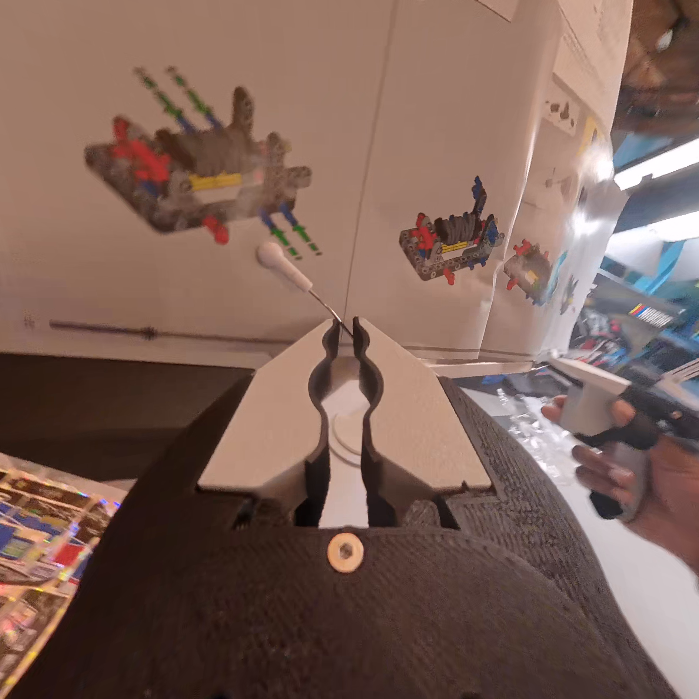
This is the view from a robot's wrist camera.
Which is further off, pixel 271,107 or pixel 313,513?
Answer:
pixel 313,513
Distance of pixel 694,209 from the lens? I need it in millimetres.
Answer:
361 millimeters
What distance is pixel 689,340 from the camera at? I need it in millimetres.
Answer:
4376 millimeters
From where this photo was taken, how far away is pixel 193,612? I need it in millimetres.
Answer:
43 millimeters
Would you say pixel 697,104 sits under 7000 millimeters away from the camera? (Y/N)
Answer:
Y
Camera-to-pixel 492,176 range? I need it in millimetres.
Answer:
175 millimeters
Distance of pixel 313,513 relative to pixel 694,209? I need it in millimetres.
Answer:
550 millimeters
